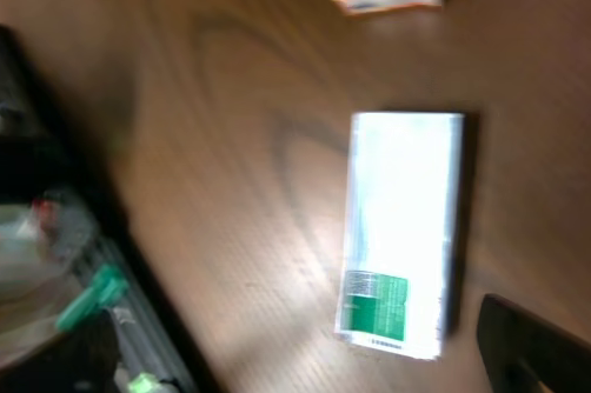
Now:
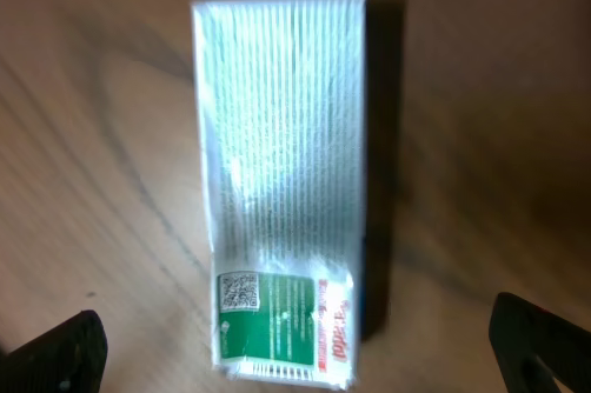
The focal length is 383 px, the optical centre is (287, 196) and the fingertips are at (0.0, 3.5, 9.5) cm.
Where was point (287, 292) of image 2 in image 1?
[389, 288]
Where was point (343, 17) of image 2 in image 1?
[446, 126]
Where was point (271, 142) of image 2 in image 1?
[392, 191]
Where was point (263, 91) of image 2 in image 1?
[392, 162]
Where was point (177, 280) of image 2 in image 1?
[309, 280]
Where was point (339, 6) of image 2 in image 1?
[444, 121]
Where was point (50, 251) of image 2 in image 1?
[227, 252]
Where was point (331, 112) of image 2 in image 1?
[433, 180]
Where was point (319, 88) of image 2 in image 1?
[428, 165]
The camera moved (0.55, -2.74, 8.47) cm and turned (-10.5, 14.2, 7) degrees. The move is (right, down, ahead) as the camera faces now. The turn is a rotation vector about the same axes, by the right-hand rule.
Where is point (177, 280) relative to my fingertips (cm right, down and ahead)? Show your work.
In image 1: (309, 280)
Lens distortion: small
With the camera's turn undone = (309, 280) rotated by (10.5, -14.2, -7) degrees = (220, 212)
Disparity in y = 212 - 280 = -68 px
Pixels from centre = 212 - 196 = 16 px
Depth = (focal length * move down - pixels from centre * move ahead) / disparity = (383 * (-2.74) - 16 * 8.47) / (-68) = (-1049.42 - 135.52) / (-68) = -1184.94 / (-68) = 17.4 cm
Right of the camera = (x - centre x) * depth / focal length = (177 - 287) * 17.4 / 383 = -5.0 cm
Down from the camera = (y - centre y) * depth / focal length = (280 - 196) * 17.4 / 383 = 3.8 cm
From the fingertips = (right, down, depth) - fingertips = (-5.0, 3.8, 17.4) - (0.0, 3.5, 9.5) = (-5.0, 0.3, 7.9) cm
Would the fingertips close on that exact spot? no
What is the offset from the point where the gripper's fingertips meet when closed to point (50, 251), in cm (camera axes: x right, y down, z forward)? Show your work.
In image 1: (227, 252)
Lens distortion: small
With the camera's turn undone = (227, 252) rotated by (10.5, -14.2, -7) degrees = (129, 196)
Disparity in x = 129 - 50 = 79 px
Pixels from centre = 129 - 287 = -158 px
Depth = (focal length * move right - pixels from centre * move ahead) / disparity = (383 * 0.55 - (-158) * 8.47) / 79 = (210.65 - (-1338.26)) / 79 = 1548.91 / 79 = 19.6 cm
Right of the camera: about -12.3 cm
Down from the camera: about 2.9 cm
From the fingertips = (right, down, depth) - fingertips = (-12.3, 2.9, 19.6) - (0.0, 3.5, 9.5) = (-12.3, -0.6, 10.1) cm
Would the fingertips close on that exact spot? no
